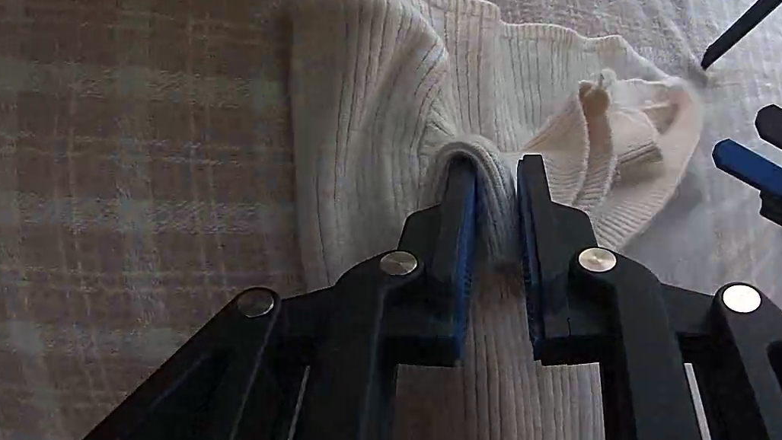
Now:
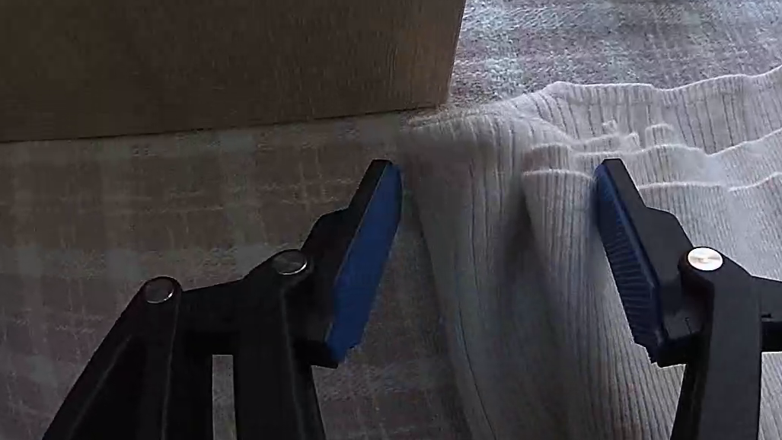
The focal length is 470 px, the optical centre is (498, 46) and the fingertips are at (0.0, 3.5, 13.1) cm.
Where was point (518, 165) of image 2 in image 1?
[386, 36]
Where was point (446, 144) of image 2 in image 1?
[331, 5]
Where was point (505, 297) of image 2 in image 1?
[354, 149]
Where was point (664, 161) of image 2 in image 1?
[493, 79]
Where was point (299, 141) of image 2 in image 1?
out of view
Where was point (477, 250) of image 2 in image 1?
[339, 101]
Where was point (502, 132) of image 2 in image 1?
[380, 5]
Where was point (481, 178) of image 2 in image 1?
[355, 38]
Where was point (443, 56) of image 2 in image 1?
out of view
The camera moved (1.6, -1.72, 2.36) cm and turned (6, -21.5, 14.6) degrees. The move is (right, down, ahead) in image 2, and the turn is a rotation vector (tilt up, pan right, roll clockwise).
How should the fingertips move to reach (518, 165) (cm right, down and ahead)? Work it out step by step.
In image 1: (386, 36)
Lens distortion: small
With the camera's turn undone = (386, 36) rotated by (-6, 21.5, -14.6) degrees = (570, 91)
Disparity in y = 91 - 165 = -74 px
Pixels from centre = 91 - 46 = 45 px
Depth = (focal length · move down - pixels from centre · move ahead) / disparity = (470 · (-1.72) - 45 · 2.36) / (-74) = (-808.4 - 106.2) / (-74) = -914.6 / (-74) = 12.4 cm
Right of the camera = (x - centre x) · depth / focal length = (518 - 498) · 12.4 / 470 = 0.5 cm
Down from the camera = (y - centre y) · depth / focal length = (165 - 46) · 12.4 / 470 = 3.1 cm
Offset = (right, down, depth) - fingertips = (0.5, 3.1, 12.4) - (0.0, 3.5, 13.1) = (0.5, -0.4, -0.7) cm
Between the fingers? yes
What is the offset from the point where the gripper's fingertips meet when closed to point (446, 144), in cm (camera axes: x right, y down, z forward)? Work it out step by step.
In image 1: (331, 5)
Lens distortion: small
With the camera's turn undone = (331, 5) rotated by (-6, 21.5, -14.6) degrees = (514, 74)
Disparity in y = 74 - 144 = -70 px
Pixels from centre = 74 - 46 = 28 px
Depth = (focal length · move down - pixels from centre · move ahead) / disparity = (470 · (-1.72) - 28 · 2.36) / (-70) = (-808.4 - 66.08) / (-70) = -874.48 / (-70) = 12.5 cm
Right of the camera = (x - centre x) · depth / focal length = (446 - 498) · 12.5 / 470 = -1.4 cm
Down from the camera = (y - centre y) · depth / focal length = (144 - 46) · 12.5 / 470 = 2.6 cm
Offset = (right, down, depth) - fingertips = (-1.4, 2.6, 12.5) - (0.0, 3.5, 13.1) = (-1.4, -0.9, -0.6) cm
Between the fingers? yes
